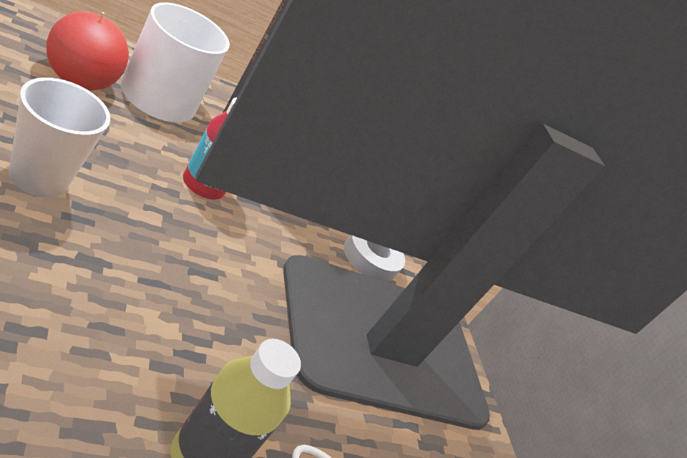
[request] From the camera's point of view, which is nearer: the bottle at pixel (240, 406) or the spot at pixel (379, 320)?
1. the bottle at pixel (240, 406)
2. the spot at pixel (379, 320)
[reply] 1. the bottle at pixel (240, 406)
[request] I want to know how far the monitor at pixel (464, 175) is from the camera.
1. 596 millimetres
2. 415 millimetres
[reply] 1. 596 millimetres
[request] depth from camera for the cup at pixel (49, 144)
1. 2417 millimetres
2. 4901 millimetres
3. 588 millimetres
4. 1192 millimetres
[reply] 3. 588 millimetres
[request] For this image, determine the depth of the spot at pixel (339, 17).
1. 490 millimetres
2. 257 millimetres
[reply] 1. 490 millimetres
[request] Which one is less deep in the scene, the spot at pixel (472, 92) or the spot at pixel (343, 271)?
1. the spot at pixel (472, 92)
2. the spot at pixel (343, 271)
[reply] 1. the spot at pixel (472, 92)
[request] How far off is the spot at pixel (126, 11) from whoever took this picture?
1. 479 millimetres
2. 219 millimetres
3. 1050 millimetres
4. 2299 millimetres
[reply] 4. 2299 millimetres
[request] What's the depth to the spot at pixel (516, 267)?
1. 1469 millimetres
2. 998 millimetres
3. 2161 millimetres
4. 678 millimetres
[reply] 4. 678 millimetres
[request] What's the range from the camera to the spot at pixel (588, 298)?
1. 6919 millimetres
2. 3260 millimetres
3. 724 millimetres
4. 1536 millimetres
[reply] 3. 724 millimetres
